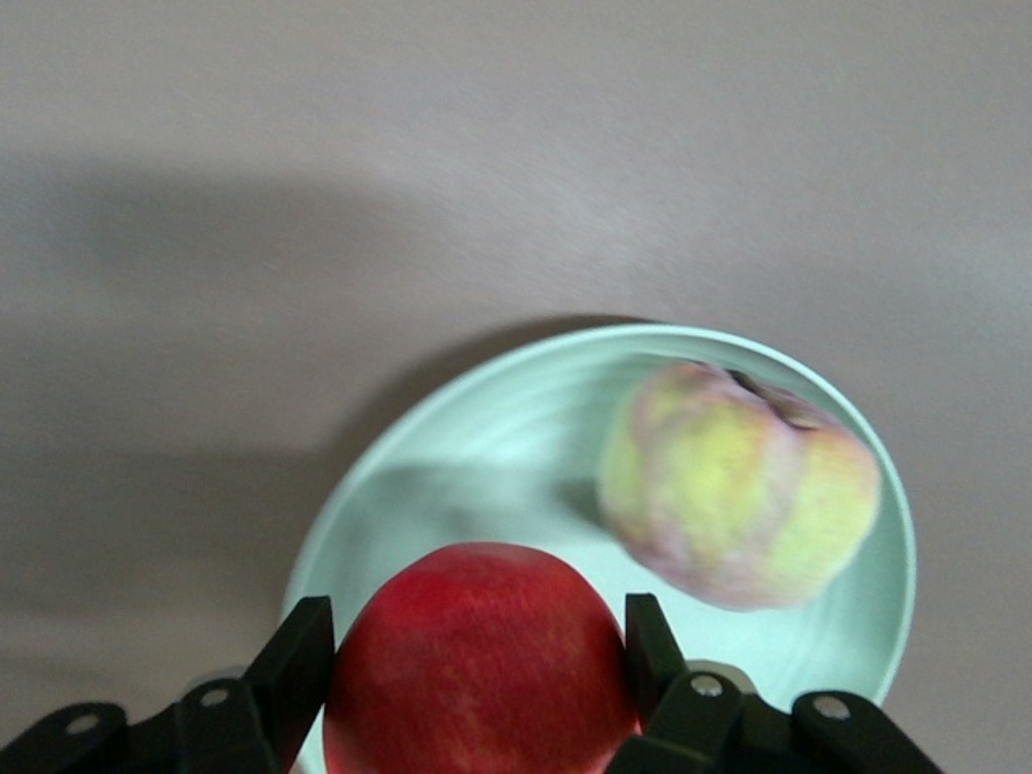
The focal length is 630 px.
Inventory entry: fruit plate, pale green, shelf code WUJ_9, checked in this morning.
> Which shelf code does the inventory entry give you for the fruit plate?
WUJ_9
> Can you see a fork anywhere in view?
No, there is no fork in view.
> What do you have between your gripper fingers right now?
A round red fruit
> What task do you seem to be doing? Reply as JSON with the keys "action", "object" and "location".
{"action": "pick or place", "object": "red fruit", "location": "plate"}
> For my lab report, what is the width of the yellowish-pink peach at (742, 484)? Roughly is fine. Reply in plain English.
Approximately 71 mm.
